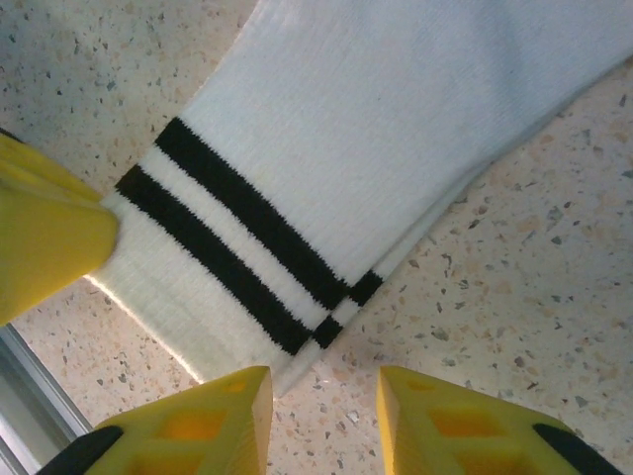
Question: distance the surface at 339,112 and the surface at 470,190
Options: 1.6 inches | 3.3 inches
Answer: 1.6 inches

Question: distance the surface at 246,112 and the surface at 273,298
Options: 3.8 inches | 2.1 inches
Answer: 2.1 inches

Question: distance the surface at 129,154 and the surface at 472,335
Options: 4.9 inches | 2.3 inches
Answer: 4.9 inches

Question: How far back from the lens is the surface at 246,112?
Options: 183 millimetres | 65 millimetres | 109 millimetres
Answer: 109 millimetres

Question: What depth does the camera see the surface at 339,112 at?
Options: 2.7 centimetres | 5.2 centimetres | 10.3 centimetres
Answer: 10.3 centimetres

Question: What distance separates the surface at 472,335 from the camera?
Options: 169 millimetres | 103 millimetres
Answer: 103 millimetres

